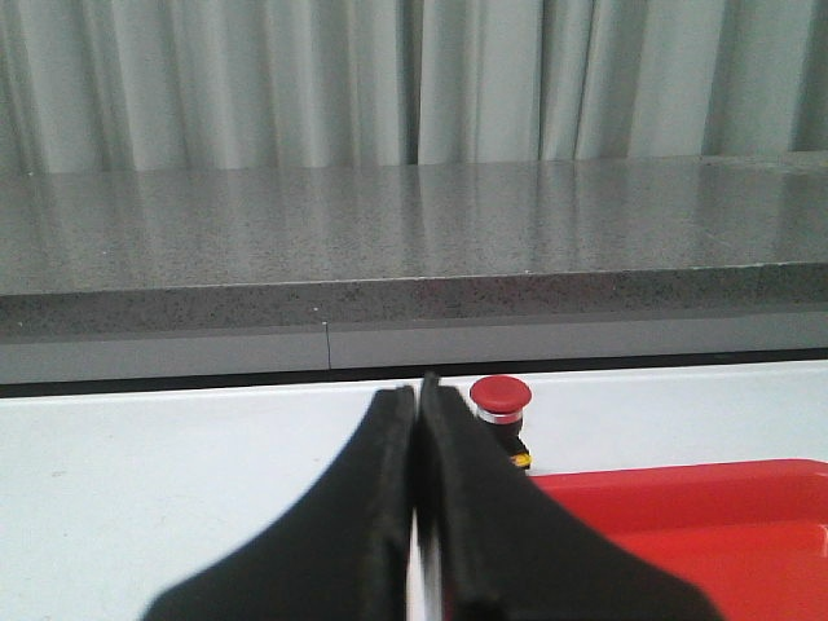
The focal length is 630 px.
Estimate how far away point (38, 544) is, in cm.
39.1
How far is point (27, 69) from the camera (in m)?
0.98
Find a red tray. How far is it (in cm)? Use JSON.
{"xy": [740, 529], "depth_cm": 38.3}
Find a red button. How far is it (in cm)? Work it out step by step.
Position in the image: (498, 393)
Edge pixels: (470, 394), (531, 394)
Span in pixels = 531 - 470 = 61 px
Actual span ≈ 3.8 cm
Depth = focal length * actual span / span in pixels = 630 * 3.8 / 61 = 39.2 cm
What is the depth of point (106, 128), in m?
1.05
